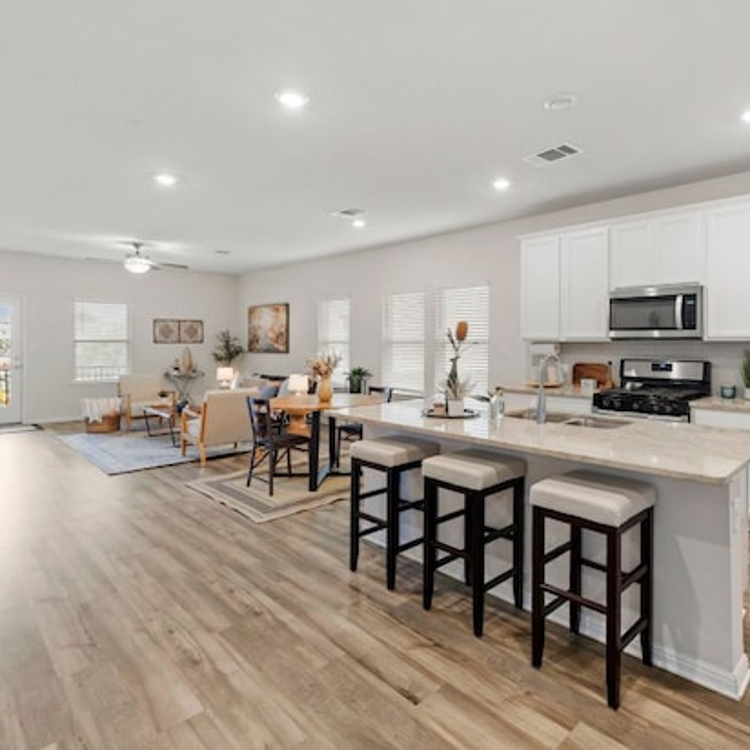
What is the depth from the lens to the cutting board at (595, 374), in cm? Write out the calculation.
Edges: (571, 374), (612, 375)
Actual size across the view: about 38.3 cm
Size in pixels = sqrt((612 - 571)^2 + (375 - 374)^2) = 41 px
Focal length: about 530 px
Distance from the camera = focal length * actual size / size in pixels = 530 * 38.3 / 41 = 495.1 cm
